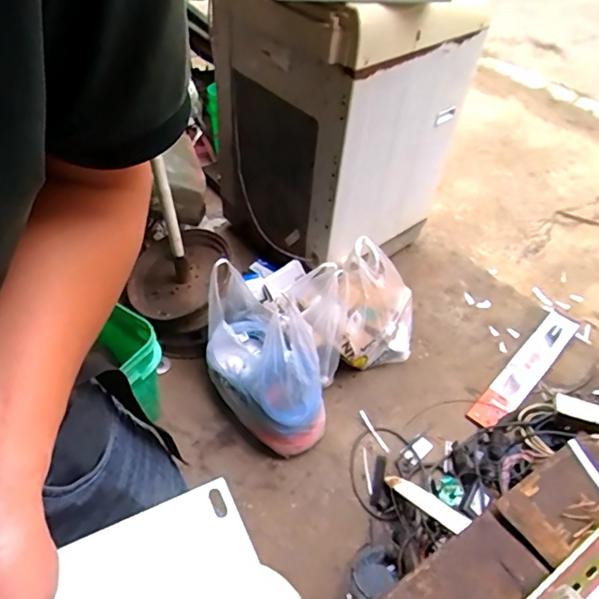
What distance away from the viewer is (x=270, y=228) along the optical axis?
1.651 meters

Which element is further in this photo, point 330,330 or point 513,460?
point 330,330

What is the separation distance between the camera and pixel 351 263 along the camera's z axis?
1.534 meters

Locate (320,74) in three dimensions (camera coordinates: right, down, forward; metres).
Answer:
(0.052, -0.557, 1.268)

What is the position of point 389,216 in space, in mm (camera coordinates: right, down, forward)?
(281, -258, 1604)

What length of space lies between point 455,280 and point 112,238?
1.593 m

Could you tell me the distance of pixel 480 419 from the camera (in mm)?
1397

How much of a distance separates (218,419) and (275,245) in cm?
57.7

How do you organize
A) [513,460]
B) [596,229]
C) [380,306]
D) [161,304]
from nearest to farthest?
[513,460] < [380,306] < [161,304] < [596,229]

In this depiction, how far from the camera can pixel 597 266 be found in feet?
6.837

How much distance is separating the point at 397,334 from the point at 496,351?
31.3cm

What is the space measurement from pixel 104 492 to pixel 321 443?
95.1 centimetres

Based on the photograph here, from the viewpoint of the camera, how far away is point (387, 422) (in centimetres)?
141.2

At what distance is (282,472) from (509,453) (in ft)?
1.874

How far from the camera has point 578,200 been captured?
2.443 metres

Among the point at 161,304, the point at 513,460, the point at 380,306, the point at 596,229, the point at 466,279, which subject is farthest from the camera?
the point at 596,229

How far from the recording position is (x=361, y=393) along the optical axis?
1.468m

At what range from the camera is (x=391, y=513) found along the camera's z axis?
122.6 cm

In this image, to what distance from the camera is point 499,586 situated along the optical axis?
383mm

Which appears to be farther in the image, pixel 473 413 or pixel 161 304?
pixel 161 304

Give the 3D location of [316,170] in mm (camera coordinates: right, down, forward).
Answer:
(46, -354, 1413)

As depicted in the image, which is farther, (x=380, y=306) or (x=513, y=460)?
(x=380, y=306)

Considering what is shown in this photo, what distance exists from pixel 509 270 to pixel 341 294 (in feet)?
3.401
